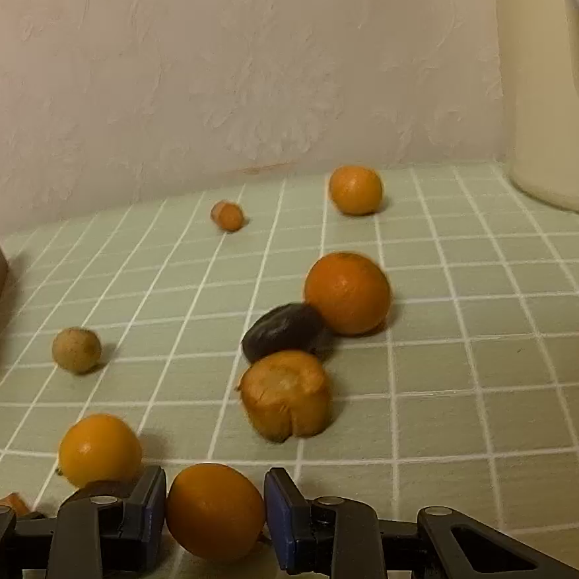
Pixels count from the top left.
If the aim is to nudge the cream thermos jug so it ends up nearer the orange at (346, 287), should the gripper contact the cream thermos jug on its right or left side from the camera's perspective?
right
Should a gripper that must stay clear of the cream thermos jug avoid moving right from the orange at (346, 287), as seen by the camera?
yes
